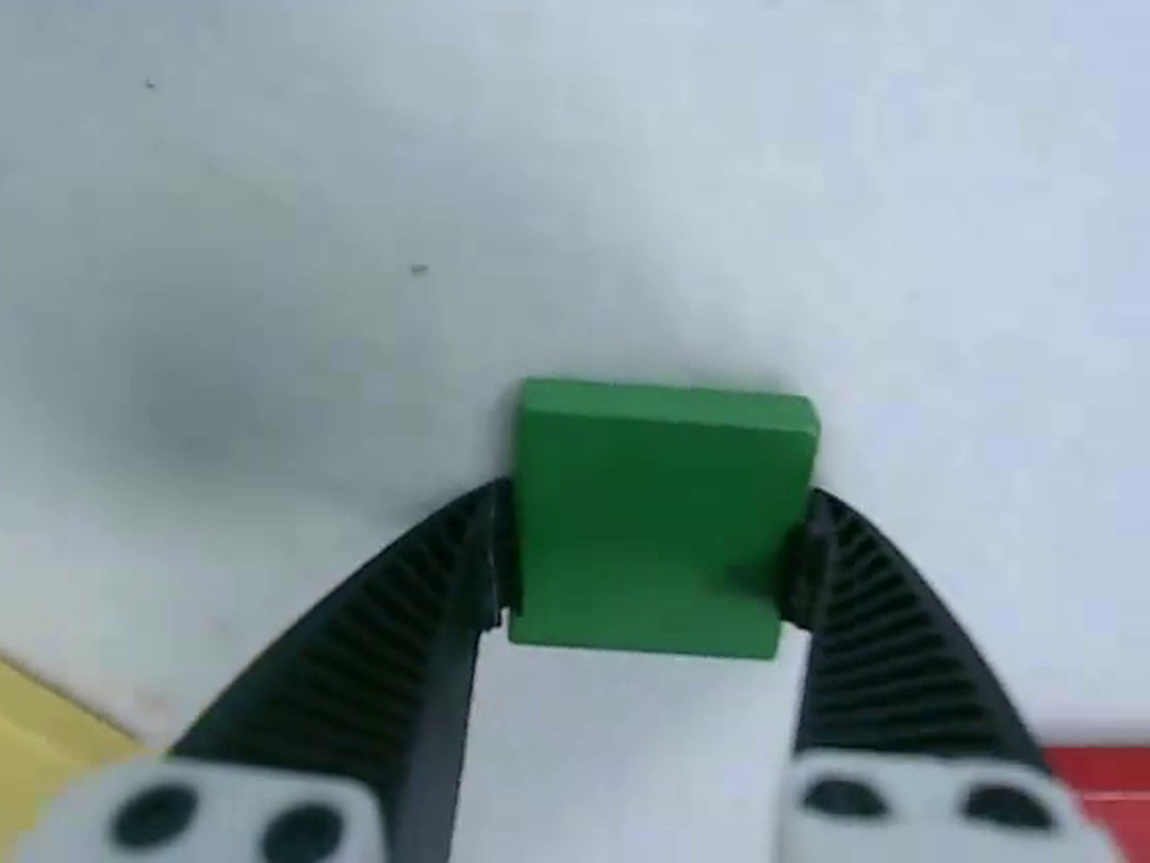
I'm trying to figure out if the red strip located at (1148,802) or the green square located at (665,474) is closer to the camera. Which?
Checking the red strip located at (1148,802) against the green square located at (665,474), the one with less depth is the green square.

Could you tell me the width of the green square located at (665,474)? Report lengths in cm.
The green square located at (665,474) is approximately 3.7 centimeters in width.

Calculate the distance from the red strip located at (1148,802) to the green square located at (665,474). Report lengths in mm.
Going straight from the red strip located at (1148,802) to the green square located at (665,474) covers 88 millimeters.

